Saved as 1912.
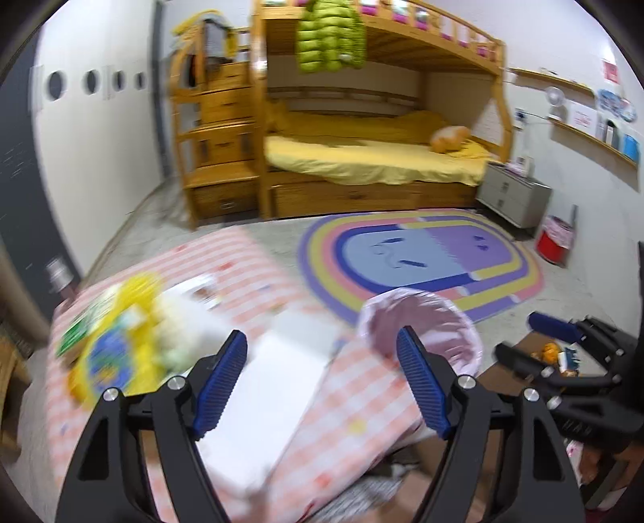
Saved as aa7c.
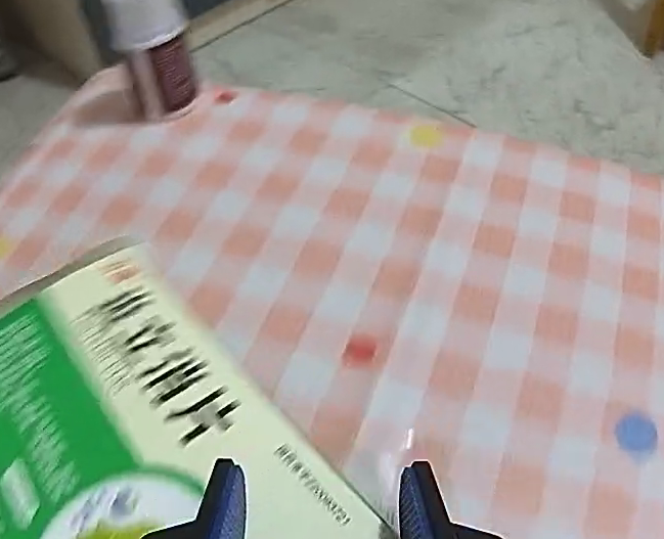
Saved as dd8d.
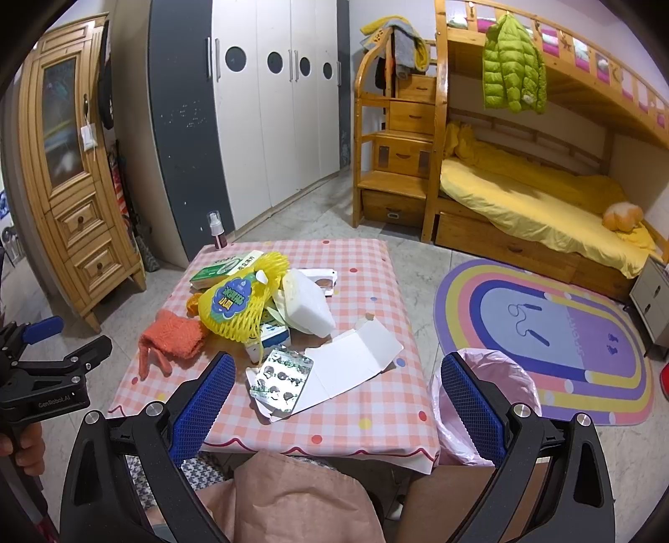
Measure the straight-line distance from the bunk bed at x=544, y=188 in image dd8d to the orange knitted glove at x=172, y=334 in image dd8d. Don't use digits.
Two hundred forty-seven centimetres.
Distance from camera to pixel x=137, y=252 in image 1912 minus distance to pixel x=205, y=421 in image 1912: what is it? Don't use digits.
One hundred nine centimetres.
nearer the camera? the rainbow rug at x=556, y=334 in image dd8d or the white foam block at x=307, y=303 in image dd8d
The white foam block.
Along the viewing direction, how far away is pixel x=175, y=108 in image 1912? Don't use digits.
Eighty-seven centimetres.
